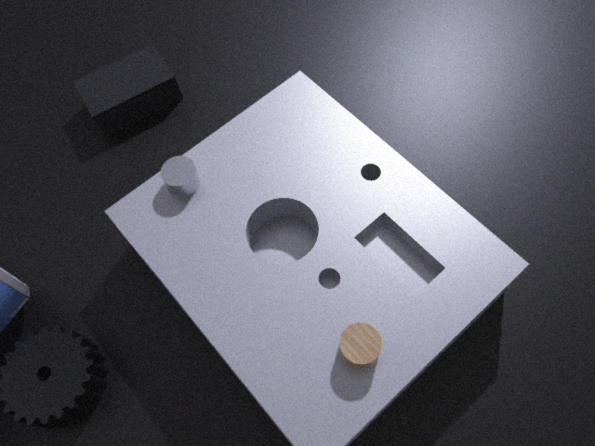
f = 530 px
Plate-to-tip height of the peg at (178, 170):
0.5in
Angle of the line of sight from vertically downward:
26 deg
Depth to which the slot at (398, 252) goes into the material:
0.4in
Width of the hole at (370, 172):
0.4in
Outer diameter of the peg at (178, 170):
0.7in
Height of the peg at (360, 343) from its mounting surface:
0.5in
